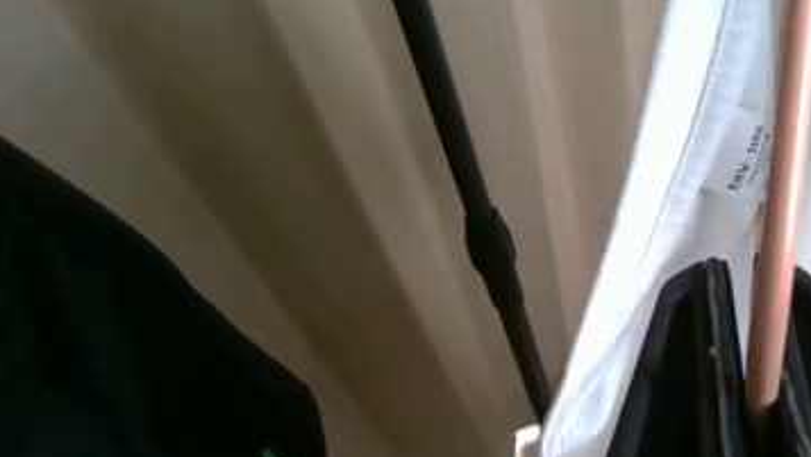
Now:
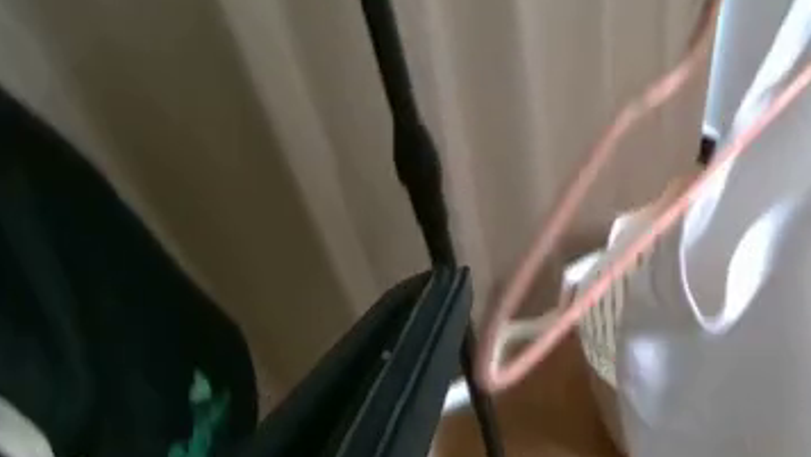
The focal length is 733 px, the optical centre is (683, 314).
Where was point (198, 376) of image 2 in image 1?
[266, 453]
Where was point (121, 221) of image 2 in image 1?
[197, 311]
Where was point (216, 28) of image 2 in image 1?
[302, 101]
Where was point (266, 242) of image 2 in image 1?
[355, 298]
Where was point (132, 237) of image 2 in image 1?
[208, 326]
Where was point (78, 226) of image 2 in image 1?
[154, 321]
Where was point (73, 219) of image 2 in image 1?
[149, 315]
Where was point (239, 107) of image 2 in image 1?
[326, 174]
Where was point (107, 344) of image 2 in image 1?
[180, 436]
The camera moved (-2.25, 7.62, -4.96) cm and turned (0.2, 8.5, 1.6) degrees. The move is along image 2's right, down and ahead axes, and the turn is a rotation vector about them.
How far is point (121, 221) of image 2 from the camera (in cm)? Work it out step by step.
Match in image 1: (197, 311)
Lens distortion: too large to triangulate
Depth ≈ 50.8 cm
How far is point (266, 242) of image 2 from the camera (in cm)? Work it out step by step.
Match in image 1: (355, 298)
Lens distortion: small
Without the rotation = (355, 298) rotated by (-0.2, -8.5, -1.6) degrees = (214, 311)
Disparity in y = 311 - 242 = 69 px
Pixels from centre = 311 - 314 = -3 px
Depth = (focal length × move down - pixels from centre × move ahead) / disparity = (733 × 7.62 - (-3) × (-4.96)) / 69 = (5585.46 - 14.88) / 69 = 5570.58 / 69 = 80.7 cm
